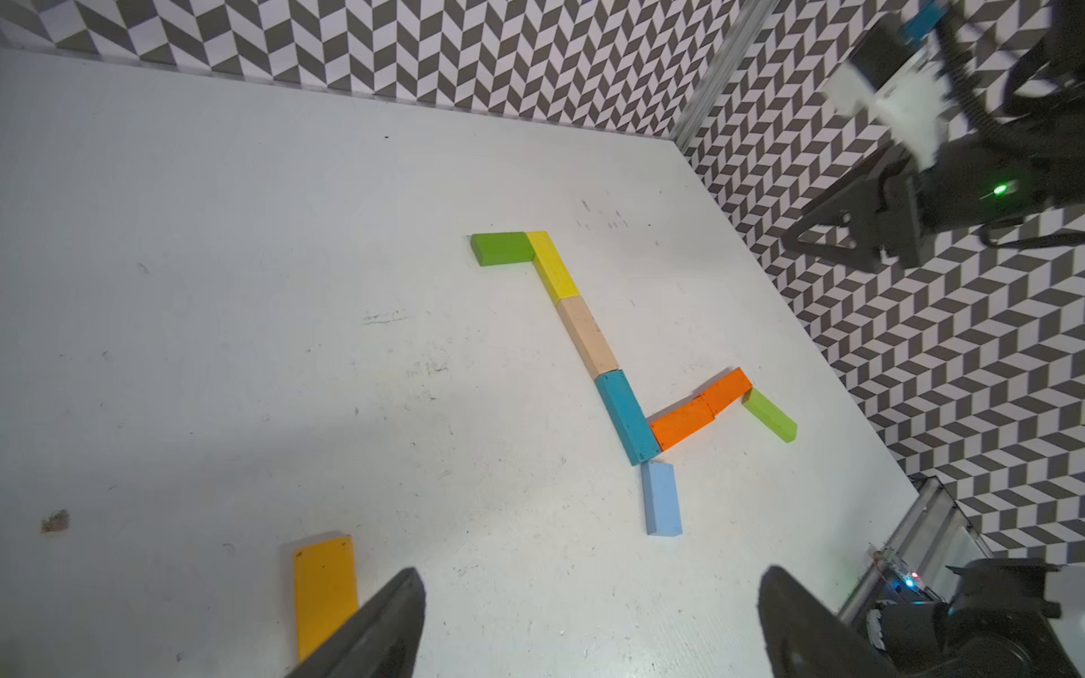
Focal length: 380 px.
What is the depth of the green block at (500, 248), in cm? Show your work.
Actual size ≈ 6.6 cm
Edges: (473, 250), (531, 246)
Size in the image = √((531 − 473)² + (250 − 246)²) = 58 px
Depth = focal length × actual size ÷ size in the image = 380 × 6.6 ÷ 58 = 43.2 cm
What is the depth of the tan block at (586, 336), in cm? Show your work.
Actual size ≈ 8.9 cm
Edges: (566, 297), (605, 372)
Size in the image = √((605 − 566)² + (372 − 297)²) = 85 px
Depth = focal length × actual size ÷ size in the image = 380 × 8.9 ÷ 85 = 39.8 cm
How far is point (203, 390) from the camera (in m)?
0.25
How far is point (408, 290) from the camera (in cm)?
35.1
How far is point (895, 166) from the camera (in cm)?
26.9
